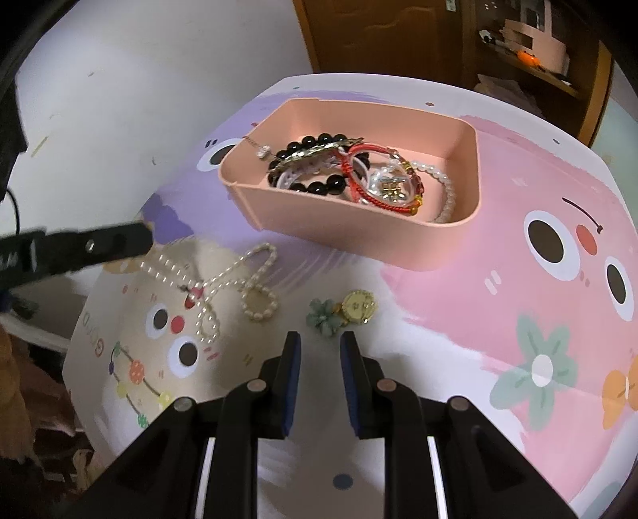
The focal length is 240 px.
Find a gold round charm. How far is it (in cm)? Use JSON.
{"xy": [359, 305], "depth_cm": 13.8}
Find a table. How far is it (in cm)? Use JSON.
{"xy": [518, 319], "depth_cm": 11.4}
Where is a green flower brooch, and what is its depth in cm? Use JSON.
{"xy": [322, 317], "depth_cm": 14.1}
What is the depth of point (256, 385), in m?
0.077
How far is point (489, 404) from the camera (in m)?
0.097
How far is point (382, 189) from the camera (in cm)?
16.4
